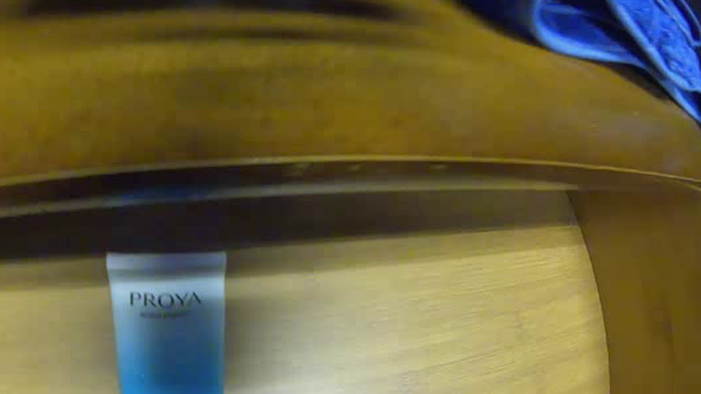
Point column 77, row 353 and the drawer floor near column 454, row 353: which one is nearer to the camera? Answer: Point column 77, row 353 is closer.
Can you tell how far the blue tube near column 169, row 393 is from the camera? Answer: I'd estimate 10.9 centimeters.
So how far away from us is point column 524, row 296 in this picture? Answer: That's 21.1 centimeters.
Range to point column 292, row 230? Answer: Its depth is about 18.3 centimeters.
How far is point column 128, row 216 from where the picture was taken? Answer: It's about 16.2 centimeters away.
Quick one: depth of point column 249, row 393? Answer: I'd estimate 14.8 centimeters.
